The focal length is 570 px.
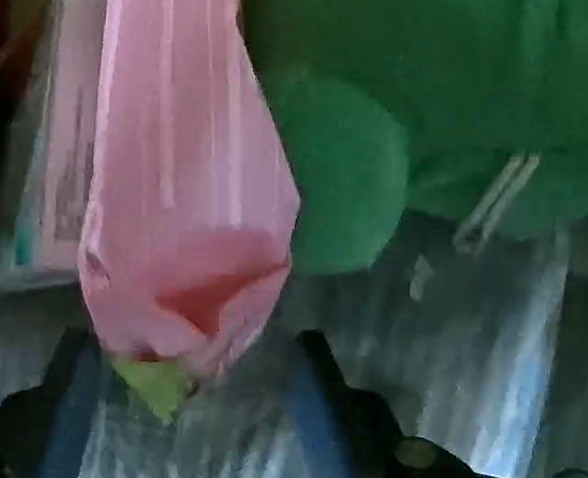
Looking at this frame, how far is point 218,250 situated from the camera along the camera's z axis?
97 mm

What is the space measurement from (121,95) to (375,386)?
0.352ft

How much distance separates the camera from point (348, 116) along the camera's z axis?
10.2cm

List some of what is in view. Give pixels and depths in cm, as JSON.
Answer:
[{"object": "pink packet", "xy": [189, 84], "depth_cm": 9.5}, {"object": "green toy", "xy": [437, 48], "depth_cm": 10.1}]

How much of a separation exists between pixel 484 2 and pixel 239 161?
0.056 meters

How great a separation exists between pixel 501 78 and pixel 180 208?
0.066 m

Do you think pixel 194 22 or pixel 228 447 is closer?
pixel 194 22

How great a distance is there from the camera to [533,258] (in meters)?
0.158

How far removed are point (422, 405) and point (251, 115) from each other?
0.099 metres

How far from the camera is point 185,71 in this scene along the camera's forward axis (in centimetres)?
9.6

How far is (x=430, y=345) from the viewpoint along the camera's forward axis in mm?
158

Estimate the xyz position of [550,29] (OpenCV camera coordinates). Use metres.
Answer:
(0.051, -0.039, 0.097)

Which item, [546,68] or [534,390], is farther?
[534,390]

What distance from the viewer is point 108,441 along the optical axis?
16.7cm

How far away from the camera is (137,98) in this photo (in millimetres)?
94

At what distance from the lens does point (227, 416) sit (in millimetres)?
163

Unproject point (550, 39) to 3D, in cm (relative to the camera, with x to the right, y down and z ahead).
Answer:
(5.1, -3.7, 9.7)

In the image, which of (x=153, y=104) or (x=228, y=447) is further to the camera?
(x=228, y=447)
